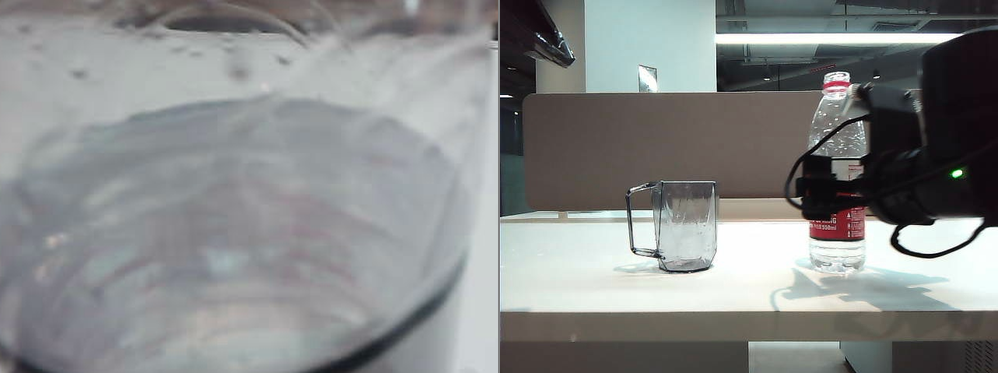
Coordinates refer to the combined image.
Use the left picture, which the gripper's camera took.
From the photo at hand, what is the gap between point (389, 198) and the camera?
311 mm

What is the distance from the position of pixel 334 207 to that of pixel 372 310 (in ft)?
0.25

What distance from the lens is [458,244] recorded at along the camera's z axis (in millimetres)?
264

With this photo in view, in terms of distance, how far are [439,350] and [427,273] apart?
50 mm

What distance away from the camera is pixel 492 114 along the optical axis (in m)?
0.37

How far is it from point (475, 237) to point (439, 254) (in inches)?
0.70

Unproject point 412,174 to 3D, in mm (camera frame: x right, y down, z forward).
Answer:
(93, -7, 328)

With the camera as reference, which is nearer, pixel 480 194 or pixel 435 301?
pixel 435 301

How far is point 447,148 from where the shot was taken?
0.35m

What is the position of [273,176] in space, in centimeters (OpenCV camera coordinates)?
(1.4, -0.6, 33.9)

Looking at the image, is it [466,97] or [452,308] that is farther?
[466,97]

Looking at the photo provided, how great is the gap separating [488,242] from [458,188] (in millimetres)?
52

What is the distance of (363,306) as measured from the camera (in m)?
0.25

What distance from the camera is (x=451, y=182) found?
1.038ft

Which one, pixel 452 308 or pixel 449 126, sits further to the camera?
pixel 449 126

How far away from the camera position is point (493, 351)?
0.682 feet

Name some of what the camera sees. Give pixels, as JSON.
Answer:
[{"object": "mineral water bottle", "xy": [231, 210]}]

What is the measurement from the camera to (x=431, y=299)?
0.787 ft
